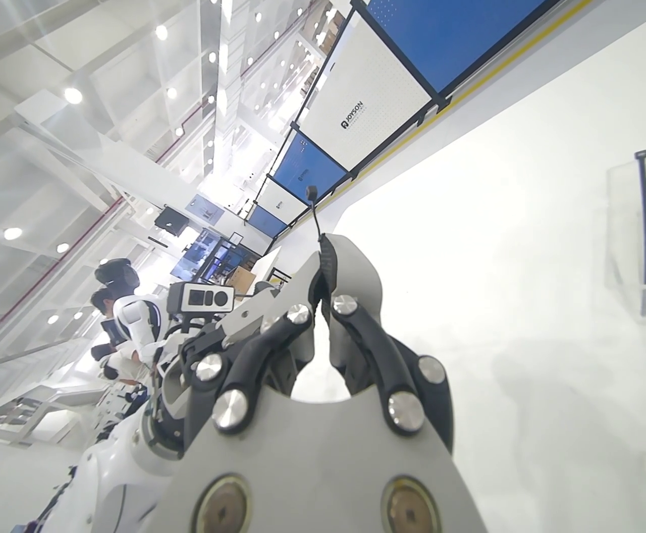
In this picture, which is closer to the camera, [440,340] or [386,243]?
[440,340]

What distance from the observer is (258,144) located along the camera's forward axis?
5.51 m

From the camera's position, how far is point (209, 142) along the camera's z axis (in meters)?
5.22

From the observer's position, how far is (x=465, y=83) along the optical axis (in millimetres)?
2102

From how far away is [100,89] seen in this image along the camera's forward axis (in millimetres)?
3110

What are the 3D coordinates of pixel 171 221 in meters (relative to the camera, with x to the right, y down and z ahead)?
(-3.004, -0.504, 4.006)

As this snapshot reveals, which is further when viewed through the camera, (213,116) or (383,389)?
(213,116)

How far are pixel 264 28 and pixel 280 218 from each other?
12.848 feet

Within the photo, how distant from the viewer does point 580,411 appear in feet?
0.44

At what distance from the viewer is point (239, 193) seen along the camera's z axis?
5593mm

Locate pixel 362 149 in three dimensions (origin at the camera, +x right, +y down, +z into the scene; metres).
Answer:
(0.292, -1.322, 2.951)

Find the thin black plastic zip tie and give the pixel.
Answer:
(315, 212)

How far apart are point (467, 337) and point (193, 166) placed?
251.66 inches

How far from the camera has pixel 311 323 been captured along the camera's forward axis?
0.276 ft

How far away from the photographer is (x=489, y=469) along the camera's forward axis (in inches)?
6.06

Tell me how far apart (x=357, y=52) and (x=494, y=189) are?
8.327ft

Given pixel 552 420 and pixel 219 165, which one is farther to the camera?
pixel 219 165

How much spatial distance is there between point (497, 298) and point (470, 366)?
68mm
